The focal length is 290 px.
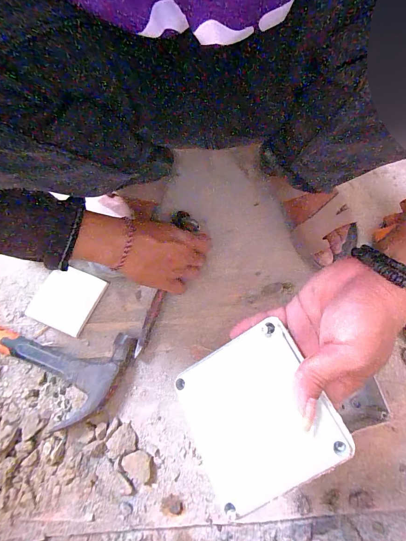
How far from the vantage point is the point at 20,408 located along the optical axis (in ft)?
1.347

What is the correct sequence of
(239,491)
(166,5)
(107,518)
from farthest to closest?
(107,518), (239,491), (166,5)

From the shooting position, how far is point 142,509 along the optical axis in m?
0.366

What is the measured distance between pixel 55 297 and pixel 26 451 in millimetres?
184

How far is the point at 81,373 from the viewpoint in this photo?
0.391 meters

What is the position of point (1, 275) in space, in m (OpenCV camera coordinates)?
(-0.310, 0.003, 0.481)

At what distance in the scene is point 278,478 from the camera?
0.681 ft

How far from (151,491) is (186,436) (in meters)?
0.065

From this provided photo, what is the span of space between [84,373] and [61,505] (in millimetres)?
139

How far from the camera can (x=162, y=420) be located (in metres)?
0.392

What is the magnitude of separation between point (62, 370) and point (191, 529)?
9.29 inches

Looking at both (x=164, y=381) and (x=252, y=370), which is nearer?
(x=252, y=370)

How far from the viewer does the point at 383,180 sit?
18.61 inches

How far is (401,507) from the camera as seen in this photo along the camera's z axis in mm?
334

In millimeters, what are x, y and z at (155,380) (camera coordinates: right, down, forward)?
(-60, 142, 408)

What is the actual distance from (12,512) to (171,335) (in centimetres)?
24.9

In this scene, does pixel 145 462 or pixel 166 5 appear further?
pixel 145 462

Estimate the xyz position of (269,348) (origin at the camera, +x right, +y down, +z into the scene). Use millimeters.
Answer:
(54, 60, 231)

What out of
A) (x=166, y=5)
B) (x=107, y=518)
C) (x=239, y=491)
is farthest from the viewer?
(x=107, y=518)

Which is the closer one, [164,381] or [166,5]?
[166,5]

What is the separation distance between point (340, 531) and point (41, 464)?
1.154 ft

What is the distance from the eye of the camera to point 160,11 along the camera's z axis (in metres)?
0.156

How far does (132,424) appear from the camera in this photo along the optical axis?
0.392 m
